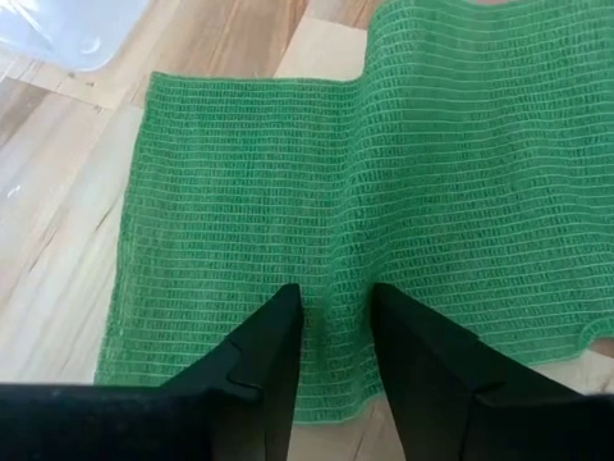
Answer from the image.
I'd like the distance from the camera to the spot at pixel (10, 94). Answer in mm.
137 mm
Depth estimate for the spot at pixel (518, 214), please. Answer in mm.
106 mm
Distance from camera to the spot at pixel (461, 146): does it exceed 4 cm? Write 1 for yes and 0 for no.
1
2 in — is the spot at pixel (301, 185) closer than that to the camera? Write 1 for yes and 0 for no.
0
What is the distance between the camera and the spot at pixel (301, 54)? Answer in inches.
5.4 in
